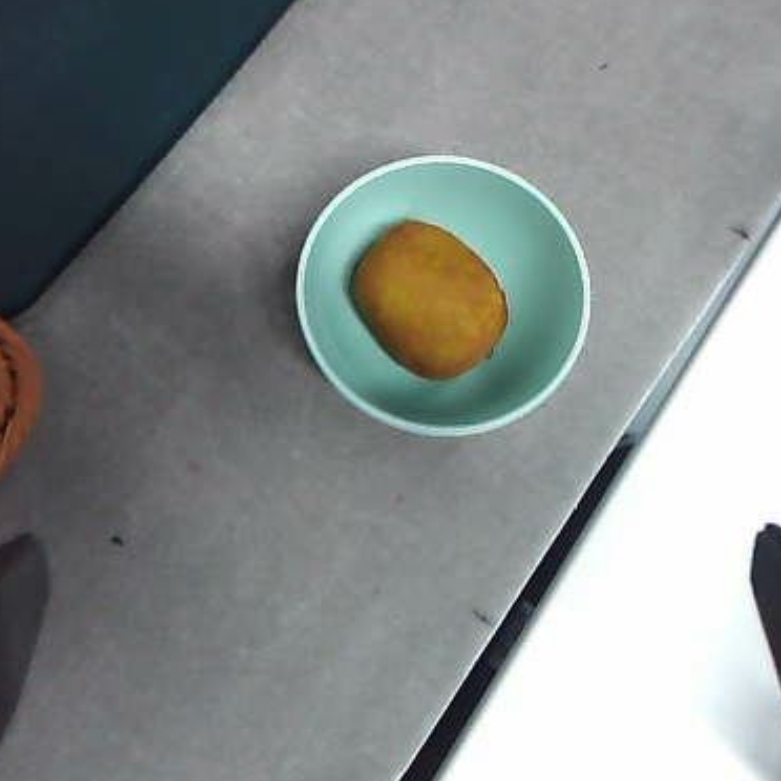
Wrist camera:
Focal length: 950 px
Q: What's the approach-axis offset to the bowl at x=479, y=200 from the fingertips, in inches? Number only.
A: 12.0
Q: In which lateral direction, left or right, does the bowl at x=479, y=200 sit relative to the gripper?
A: right
